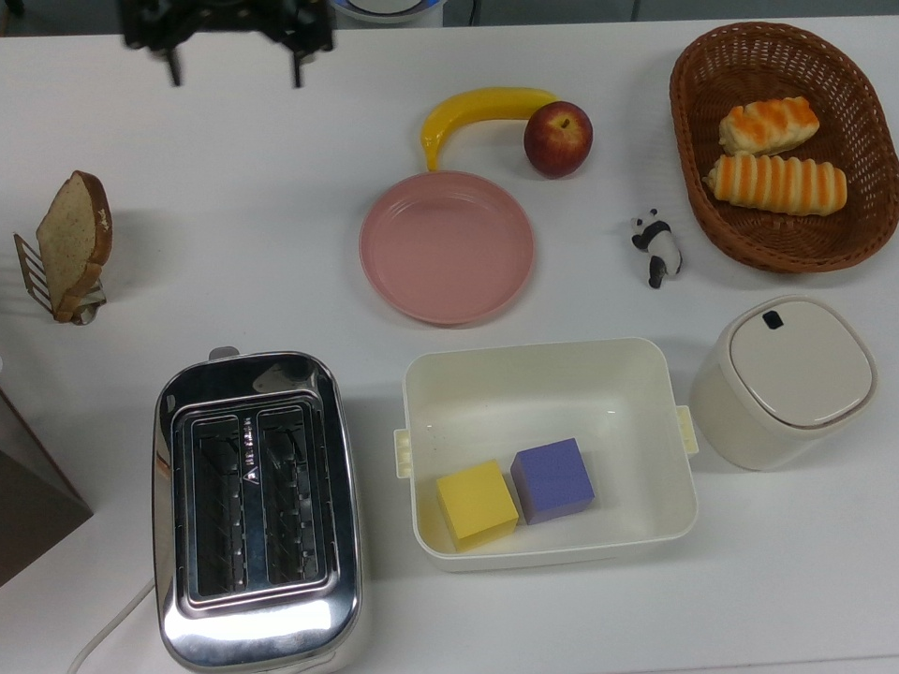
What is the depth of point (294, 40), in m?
0.616
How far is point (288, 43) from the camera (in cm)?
61.9
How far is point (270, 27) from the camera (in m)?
0.595
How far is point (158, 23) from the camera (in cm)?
61.4
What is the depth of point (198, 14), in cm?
57.4
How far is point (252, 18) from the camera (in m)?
0.582
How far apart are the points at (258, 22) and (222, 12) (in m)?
0.026
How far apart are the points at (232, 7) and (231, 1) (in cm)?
4.0
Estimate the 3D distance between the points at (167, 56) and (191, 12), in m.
0.057
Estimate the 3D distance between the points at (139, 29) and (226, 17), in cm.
6.3
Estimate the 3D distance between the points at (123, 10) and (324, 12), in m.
0.137
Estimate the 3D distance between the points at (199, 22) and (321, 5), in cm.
8.5
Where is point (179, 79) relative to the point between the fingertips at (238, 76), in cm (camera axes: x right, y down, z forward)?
-4.1, 0.8, -1.9
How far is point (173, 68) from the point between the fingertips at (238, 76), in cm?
5.1
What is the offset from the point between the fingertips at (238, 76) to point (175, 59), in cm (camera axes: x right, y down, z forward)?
-3.9, -0.2, -3.4
